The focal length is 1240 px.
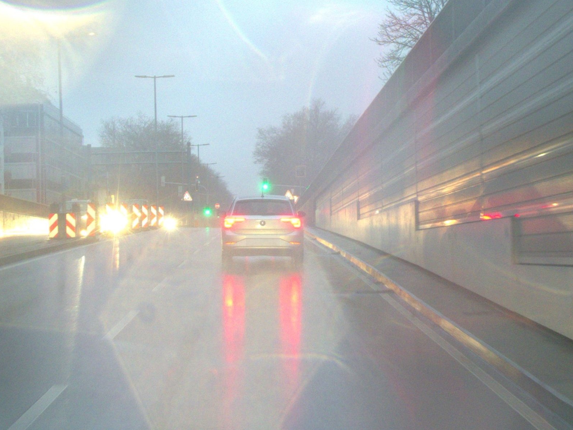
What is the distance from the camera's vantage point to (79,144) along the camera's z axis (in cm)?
3854

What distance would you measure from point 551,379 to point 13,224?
30.7 m

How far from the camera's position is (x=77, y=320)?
36.5 m

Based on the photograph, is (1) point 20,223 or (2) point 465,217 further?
(1) point 20,223

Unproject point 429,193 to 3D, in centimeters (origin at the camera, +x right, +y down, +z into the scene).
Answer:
(237, -35, 2061)

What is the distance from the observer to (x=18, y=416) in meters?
8.25

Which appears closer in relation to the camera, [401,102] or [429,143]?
[429,143]

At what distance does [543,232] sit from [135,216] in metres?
37.2

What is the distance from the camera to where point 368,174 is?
110 ft

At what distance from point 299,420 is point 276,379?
16.0m

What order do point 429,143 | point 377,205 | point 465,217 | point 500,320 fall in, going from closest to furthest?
1. point 500,320
2. point 465,217
3. point 429,143
4. point 377,205

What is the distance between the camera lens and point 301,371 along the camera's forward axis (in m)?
24.3

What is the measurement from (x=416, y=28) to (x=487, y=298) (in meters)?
55.9

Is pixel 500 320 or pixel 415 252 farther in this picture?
pixel 415 252

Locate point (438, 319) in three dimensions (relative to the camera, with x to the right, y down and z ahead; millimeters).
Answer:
(1731, 1172, 14092)

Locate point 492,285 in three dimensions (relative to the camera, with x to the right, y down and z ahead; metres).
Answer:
(2.50, 0.85, 15.04)

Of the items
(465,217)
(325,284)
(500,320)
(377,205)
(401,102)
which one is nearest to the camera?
(500,320)

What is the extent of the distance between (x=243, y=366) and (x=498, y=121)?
1124cm

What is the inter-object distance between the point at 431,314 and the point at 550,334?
317 cm

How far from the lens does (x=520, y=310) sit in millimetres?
13257

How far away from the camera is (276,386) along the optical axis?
2439 centimetres

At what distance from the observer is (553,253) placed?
1185 cm

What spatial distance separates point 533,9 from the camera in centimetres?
1214
